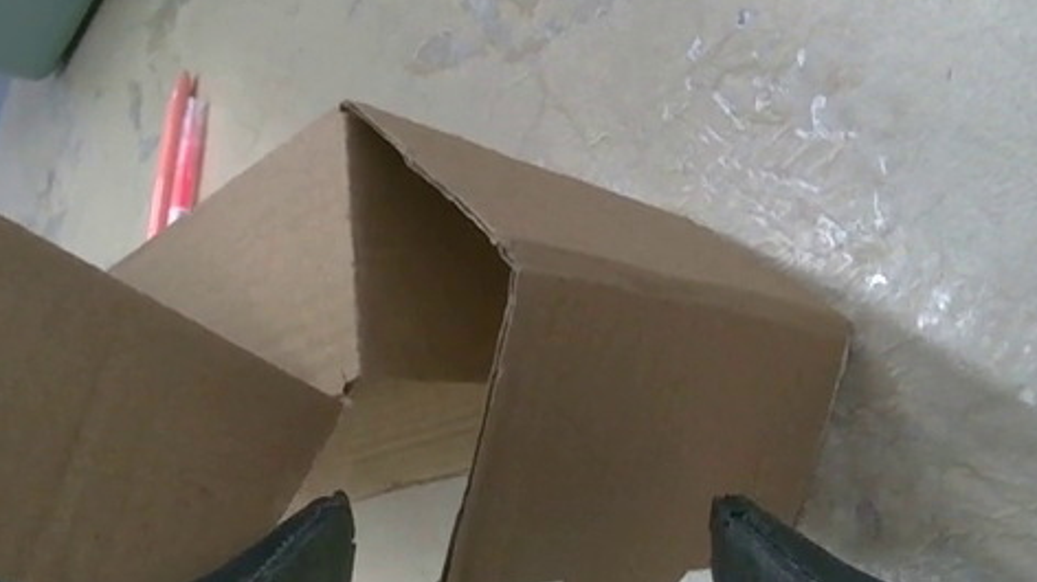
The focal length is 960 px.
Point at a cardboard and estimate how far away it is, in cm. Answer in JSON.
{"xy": [563, 350], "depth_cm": 13.4}
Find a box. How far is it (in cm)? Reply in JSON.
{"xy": [414, 312], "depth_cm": 15.9}
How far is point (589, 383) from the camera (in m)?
0.140
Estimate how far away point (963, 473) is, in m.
0.166
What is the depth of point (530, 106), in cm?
26.8
